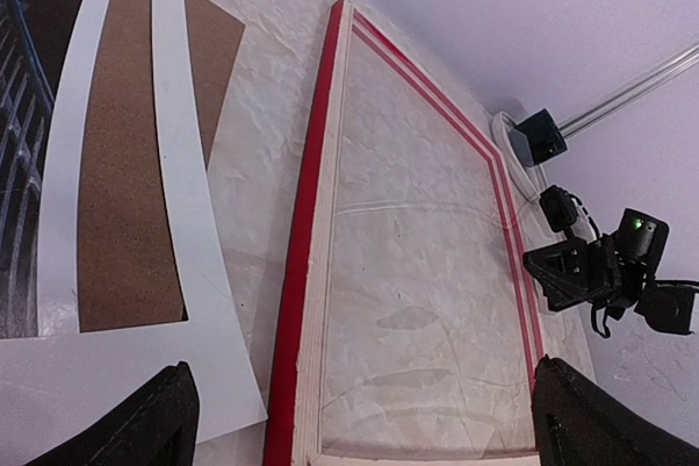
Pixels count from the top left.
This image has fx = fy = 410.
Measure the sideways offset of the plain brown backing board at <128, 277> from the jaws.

left by 9 centimeters

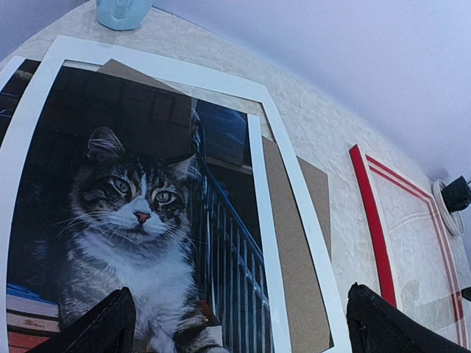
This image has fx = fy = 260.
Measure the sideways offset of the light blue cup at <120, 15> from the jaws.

left by 15 centimeters

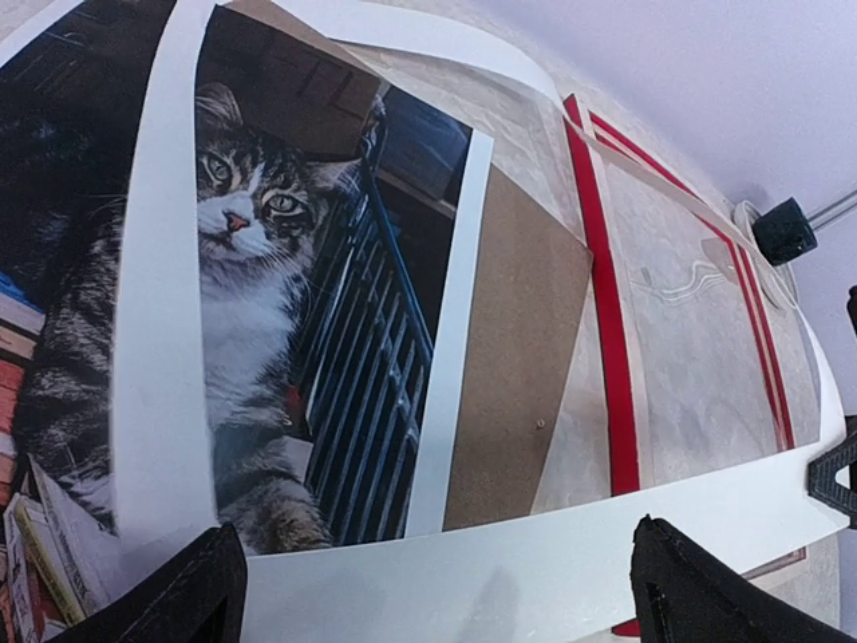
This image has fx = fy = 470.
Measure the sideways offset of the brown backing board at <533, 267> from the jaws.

right by 6 centimeters

